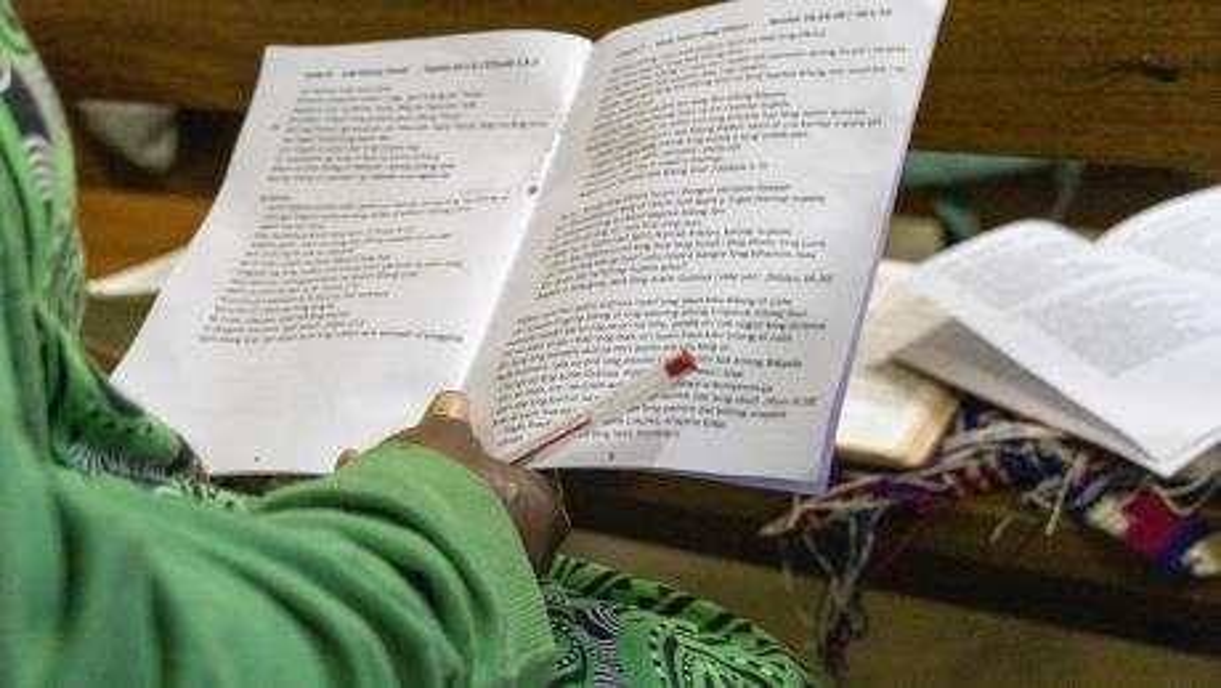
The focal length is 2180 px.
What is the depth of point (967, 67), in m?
1.236
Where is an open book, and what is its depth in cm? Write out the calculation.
Pixel: (887, 386)
Edge pixels: (887, 466), (898, 261)
Span in the image = √((898 − 887)² + (466 − 261)²) = 205 px
True span ≈ 13.0 cm
Depth = focal length × true span ÷ span in the image = 2180 × 13.0 ÷ 205 = 138.2 cm
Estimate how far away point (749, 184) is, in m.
1.120
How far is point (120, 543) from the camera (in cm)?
82.7
